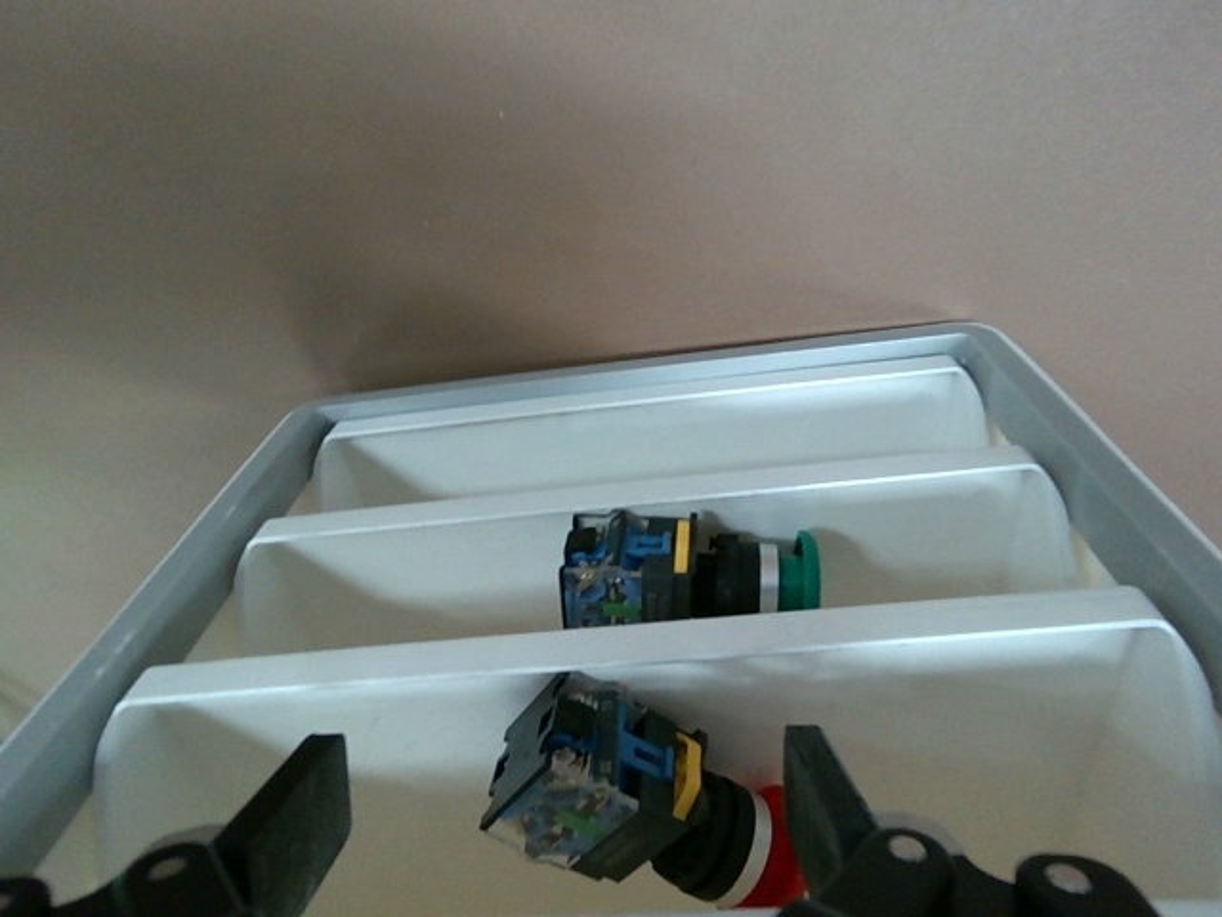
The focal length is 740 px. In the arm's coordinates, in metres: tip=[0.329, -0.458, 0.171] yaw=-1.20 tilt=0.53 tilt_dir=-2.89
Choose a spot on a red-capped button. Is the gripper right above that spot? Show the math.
Red-capped button: at (632, 795)
Going straight down, the gripper lands at: (570, 745)
Error right in the image ~ 0.015 m
Error up in the image ~ -0.007 m
Image right, in the arm's axes = (cos(yaw), sin(yaw)) = (cos(-1.20), sin(-1.20)) = (0.362, -0.932)
Image up, in the arm's axes = (-sin(yaw), cos(yaw)) = (0.932, 0.362)
Move = error right * image right + error up * image up = 0.015 * (0.362, -0.932) + (-0.007) * (0.932, 0.362) = (-0.001, -0.017) m
Target = tip + move = (0.329, -0.458) + (-0.001, -0.017) = (0.328, -0.475) m
Distance to move = sqrt((-0.001)**2 + (-0.017)**2) = 0.017 m
Lined up (within 0.02 m)? 0.017 < 0.02, so yes
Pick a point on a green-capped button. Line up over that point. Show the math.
Green-capped button: at (697, 570)
Going straight down, the gripper lands at: (570, 745)
Error right in the image ~ 0.030 m
Error up in the image ~ -0.004 m
Image right, in the arm's axes = (cos(yaw), sin(yaw)) = (cos(-1.20), sin(-1.20)) = (0.362, -0.932)
Image up, in the arm's axes = (-sin(yaw), cos(yaw)) = (0.932, 0.362)
Move = error right * image right + error up * image up = 0.030 * (0.362, -0.932) + (-0.004) * (0.932, 0.362) = (0.007, -0.029) m
Target = tip + move = (0.329, -0.458) + (0.007, -0.029) = (0.336, -0.487) m
Distance to move = sqrt(0.007**2 + (-0.029)**2) = 0.030 m
Lined up before the move (within 0.02 m)? 0.030 >= 0.02, so no
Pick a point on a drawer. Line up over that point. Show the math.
Drawer: at (210, 755)
Going straight down, the gripper lands at: (570, 745)
Error right in the image ~ -0.098 m
Error up in the image ~ -0.026 m
Image right, in the arm's axes = (cos(yaw), sin(yaw)) = (cos(-1.20), sin(-1.20)) = (0.362, -0.932)
Image up, in the arm's axes = (-sin(yaw), cos(yaw)) = (0.932, 0.362)
Move = error right * image right + error up * image up = -0.098 * (0.362, -0.932) + (-0.026) * (0.932, 0.362) = (-0.060, 0.082) m
Target = tip + move = (0.329, -0.458) + (-0.060, 0.082) = (0.269, -0.376) m
Distance to move = sqrt((-0.060)**2 + 0.082**2) = 0.102 m
Lined up before the move (within 0.02 m)? 0.102 >= 0.02, so no
